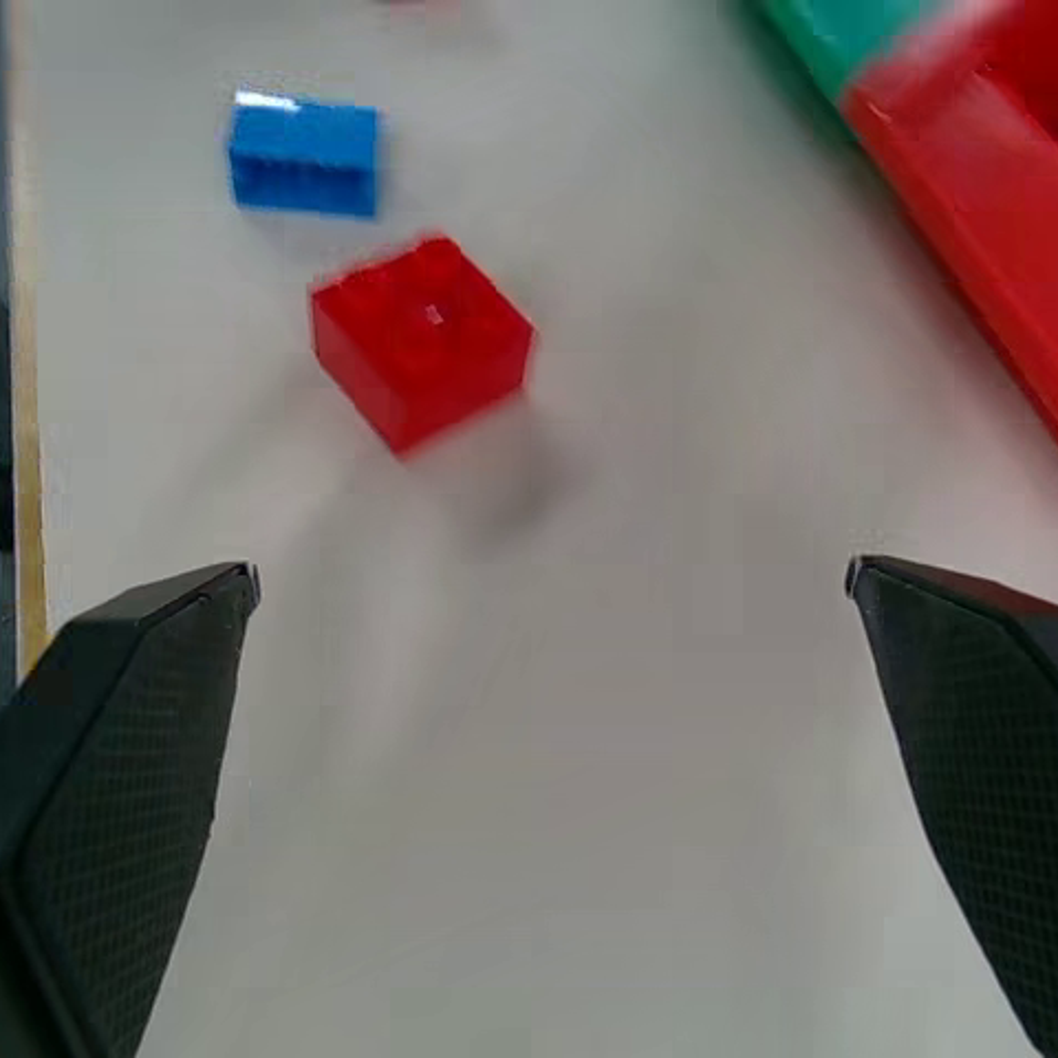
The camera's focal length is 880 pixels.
Would the blue block at (305, 155) go between two walls 80 mm apart? Answer yes or no.

Yes

Measure how far the red block at (419, 340) and the blue block at (305, 155) are from each other.

Roughly 61 mm

The blue block at (305, 155) or the red block at (419, 340), which one's closer?

The red block

